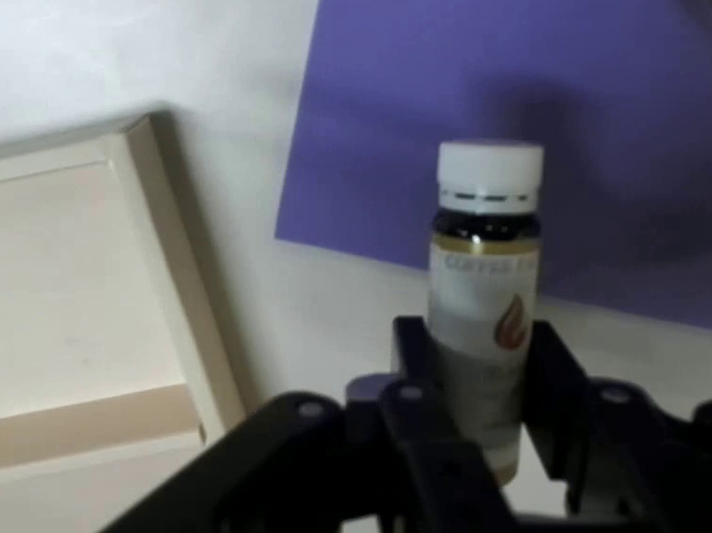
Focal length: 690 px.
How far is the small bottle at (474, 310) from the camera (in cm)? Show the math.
Real size ≈ 2.4 cm
Edges: (426, 307), (535, 315)
Size in the image = √((535 - 426)² + (315 - 307)²) = 109 px
Depth = focal length × real size / size in the image = 690 × 2.4 / 109 = 15.2 cm
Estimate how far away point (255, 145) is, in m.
0.200
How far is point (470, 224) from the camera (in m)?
0.145
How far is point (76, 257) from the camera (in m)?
0.212
